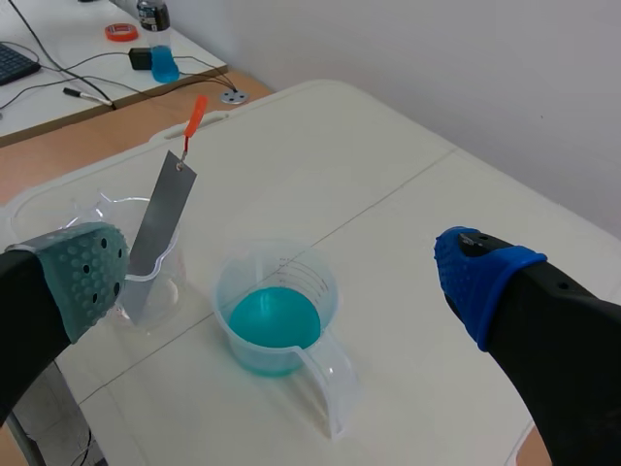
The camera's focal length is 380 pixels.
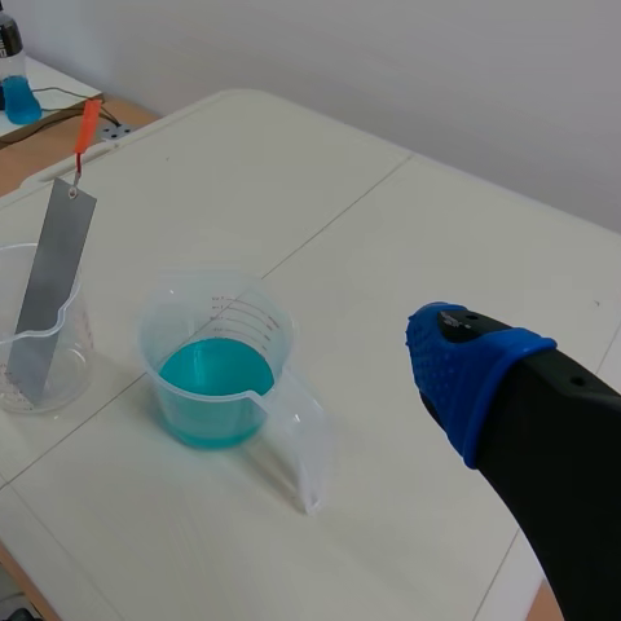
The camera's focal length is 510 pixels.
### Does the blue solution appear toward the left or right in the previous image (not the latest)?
left

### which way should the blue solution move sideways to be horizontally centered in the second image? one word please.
right

